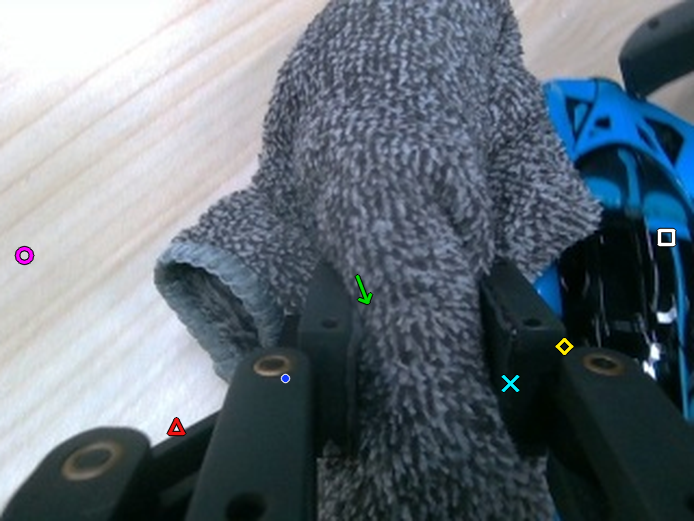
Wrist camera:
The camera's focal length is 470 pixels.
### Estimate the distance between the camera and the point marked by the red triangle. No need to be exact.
Around 5 in.

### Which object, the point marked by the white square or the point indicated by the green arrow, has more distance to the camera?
Probably the point marked by the white square.

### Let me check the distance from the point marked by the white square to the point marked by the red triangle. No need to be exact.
Around 5 in.

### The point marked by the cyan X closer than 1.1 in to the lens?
nope

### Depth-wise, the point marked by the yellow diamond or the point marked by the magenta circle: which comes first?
Pretty sure it's the point marked by the yellow diamond.

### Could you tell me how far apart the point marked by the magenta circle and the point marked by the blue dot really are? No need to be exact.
My estimate is 4 in.

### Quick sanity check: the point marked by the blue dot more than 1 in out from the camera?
yep

